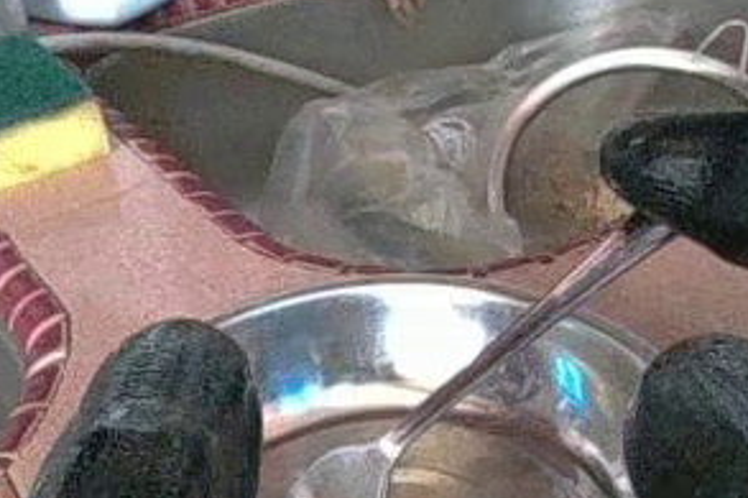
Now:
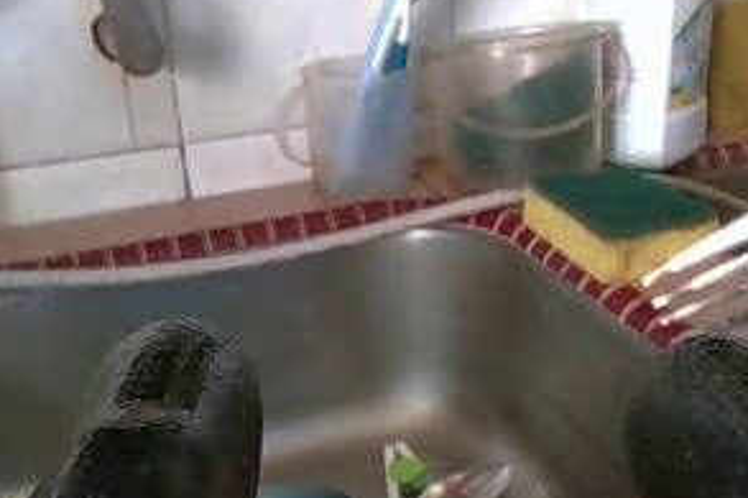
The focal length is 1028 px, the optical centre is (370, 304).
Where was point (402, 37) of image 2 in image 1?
out of view
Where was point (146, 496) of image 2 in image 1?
on the gripper
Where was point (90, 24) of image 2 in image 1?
out of view
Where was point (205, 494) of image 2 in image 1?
on the gripper
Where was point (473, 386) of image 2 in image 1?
out of view
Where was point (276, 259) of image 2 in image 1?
out of view
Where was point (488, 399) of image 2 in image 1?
out of view
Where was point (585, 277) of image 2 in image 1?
out of view
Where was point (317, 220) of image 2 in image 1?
out of view
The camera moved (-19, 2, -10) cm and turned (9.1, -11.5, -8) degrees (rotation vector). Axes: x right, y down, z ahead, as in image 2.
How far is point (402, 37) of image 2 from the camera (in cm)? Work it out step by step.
Match in image 1: out of view, so can't triangulate
Estimated depth: about 59.8 cm
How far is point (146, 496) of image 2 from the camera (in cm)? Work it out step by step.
Match in image 1: it moves with the camera, so can't triangulate
Estimated depth: about 7.0 cm
